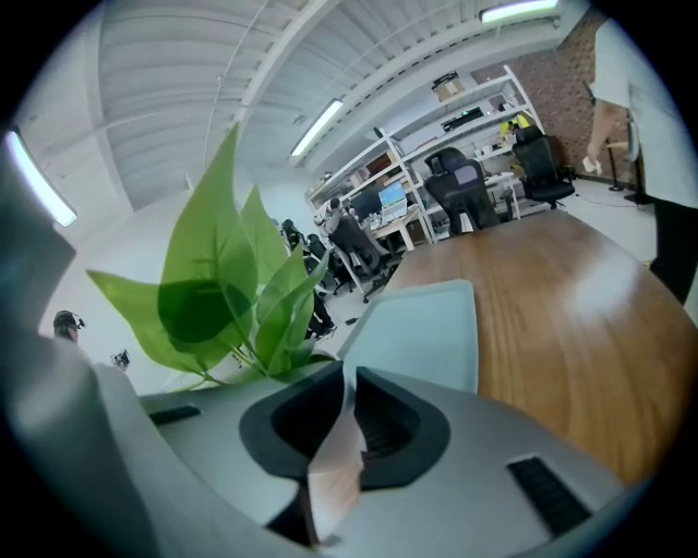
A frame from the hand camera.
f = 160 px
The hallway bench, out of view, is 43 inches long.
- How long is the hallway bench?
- 43 inches
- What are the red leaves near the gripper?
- The leaves are green, not red
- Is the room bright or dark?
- Bright, with ceiling lights on
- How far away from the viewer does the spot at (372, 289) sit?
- Approximately 2.16 m.
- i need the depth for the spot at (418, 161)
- Roughly 2.36 m.
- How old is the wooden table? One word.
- Unknown
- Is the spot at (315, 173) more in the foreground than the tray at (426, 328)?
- nope
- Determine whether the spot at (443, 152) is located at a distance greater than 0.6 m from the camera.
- yep
